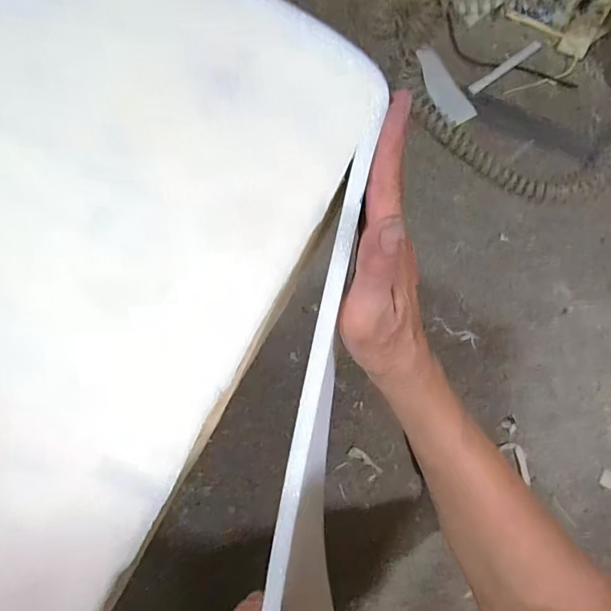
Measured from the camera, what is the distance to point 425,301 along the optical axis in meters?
1.040

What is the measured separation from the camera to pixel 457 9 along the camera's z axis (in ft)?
3.641

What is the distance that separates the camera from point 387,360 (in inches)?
10.46

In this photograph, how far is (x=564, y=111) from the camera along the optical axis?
3.658 ft

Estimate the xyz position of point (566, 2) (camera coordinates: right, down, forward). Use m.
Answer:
(0.630, -0.733, 1.083)

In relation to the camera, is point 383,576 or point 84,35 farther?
point 383,576

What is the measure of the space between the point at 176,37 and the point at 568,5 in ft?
4.029

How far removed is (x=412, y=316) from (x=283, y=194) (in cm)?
10.3

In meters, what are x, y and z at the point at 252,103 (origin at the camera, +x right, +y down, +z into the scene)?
(-0.030, -0.117, 0.259)

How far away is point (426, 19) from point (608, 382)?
3.116 ft

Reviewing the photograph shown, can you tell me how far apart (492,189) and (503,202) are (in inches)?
1.60

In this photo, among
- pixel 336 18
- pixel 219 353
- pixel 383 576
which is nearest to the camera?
pixel 219 353

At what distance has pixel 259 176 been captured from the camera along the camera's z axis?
25.8 cm

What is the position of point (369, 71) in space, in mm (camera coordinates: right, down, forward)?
(36, -131, 252)

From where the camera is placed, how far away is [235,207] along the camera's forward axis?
0.257m

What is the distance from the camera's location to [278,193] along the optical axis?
0.256m

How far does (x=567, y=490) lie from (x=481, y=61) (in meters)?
1.034

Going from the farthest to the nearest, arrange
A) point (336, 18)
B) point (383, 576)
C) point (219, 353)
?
point (336, 18) → point (383, 576) → point (219, 353)

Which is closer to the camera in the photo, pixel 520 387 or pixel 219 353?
pixel 219 353

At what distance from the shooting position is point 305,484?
0.244 metres

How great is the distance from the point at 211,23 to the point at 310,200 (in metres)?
0.119

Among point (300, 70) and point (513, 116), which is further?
point (513, 116)

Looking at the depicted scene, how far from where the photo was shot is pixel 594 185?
106.5cm
